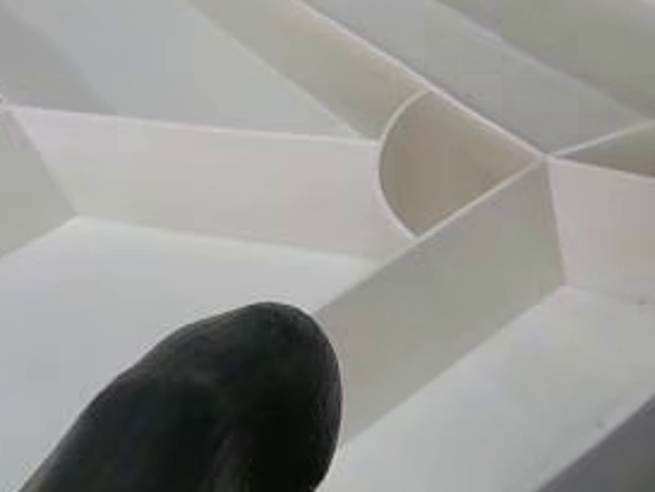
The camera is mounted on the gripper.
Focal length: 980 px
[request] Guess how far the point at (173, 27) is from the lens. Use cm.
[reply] Looks like 28.3cm.
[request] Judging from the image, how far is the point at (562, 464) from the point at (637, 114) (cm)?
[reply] Roughly 11.2cm.
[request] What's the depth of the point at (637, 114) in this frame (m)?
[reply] I'd say 0.211m.
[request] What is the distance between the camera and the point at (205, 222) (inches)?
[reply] The depth is 8.5in.
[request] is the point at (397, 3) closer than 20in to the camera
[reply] yes
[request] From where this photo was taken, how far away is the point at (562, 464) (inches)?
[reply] Looks like 4.9in.
